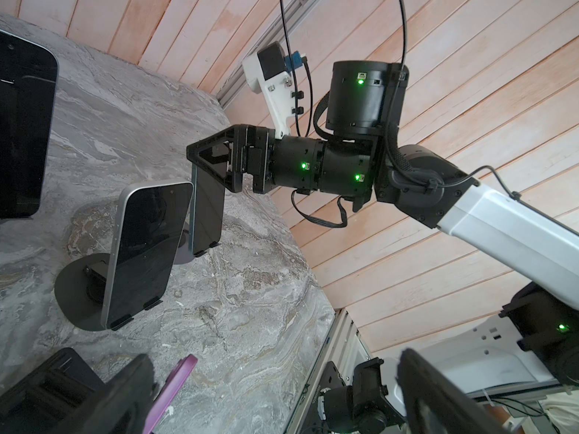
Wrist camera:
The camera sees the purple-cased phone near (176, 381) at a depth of 15.3 cm.
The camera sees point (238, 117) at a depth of 74.7 cm.
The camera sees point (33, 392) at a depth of 17.5 cm.
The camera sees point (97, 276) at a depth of 25.9 cm.
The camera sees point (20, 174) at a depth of 19.6 cm.
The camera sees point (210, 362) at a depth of 33.4 cm.
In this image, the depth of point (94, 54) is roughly 42.8 cm.
